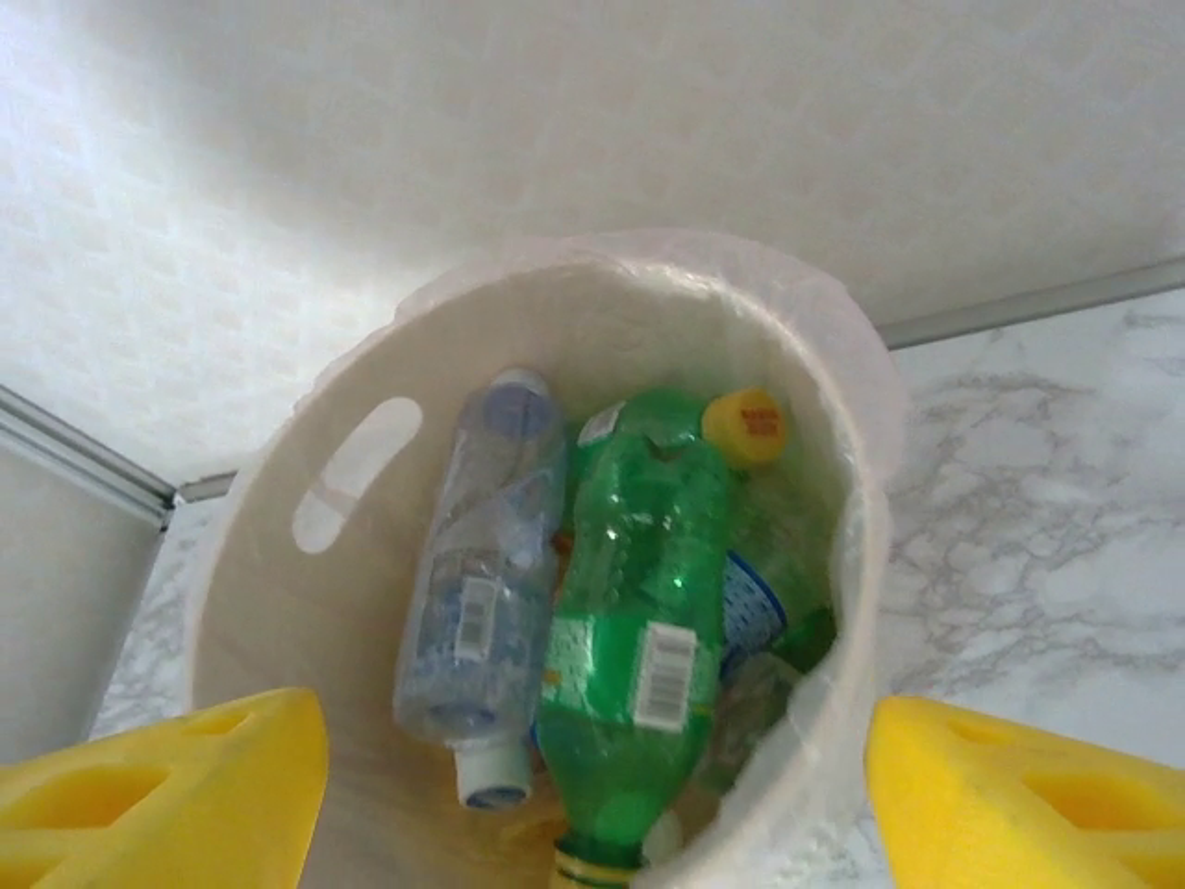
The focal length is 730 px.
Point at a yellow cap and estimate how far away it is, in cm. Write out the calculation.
Location: (743, 421)
Opposite edges: (702, 428), (785, 428)
Span in the image = 785 - 702 = 83 px
True span ≈ 3.3 cm
Depth = focal length · true span / span in the image = 730 · 3.3 / 83 = 29.0 cm
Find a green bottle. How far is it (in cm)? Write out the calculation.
Location: (626, 702)
Opposite edges: (549, 651), (715, 676)
Span in the image = √((715 - 549)² + (676 - 651)²) = 168 px
True span ≈ 5.6 cm
Depth = focal length · true span / span in the image = 730 · 5.6 / 168 = 24.3 cm
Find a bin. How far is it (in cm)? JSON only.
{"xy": [306, 573], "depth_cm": 33.8}
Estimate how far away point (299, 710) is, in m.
0.086
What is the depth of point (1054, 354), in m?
0.528
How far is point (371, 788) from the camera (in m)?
0.324
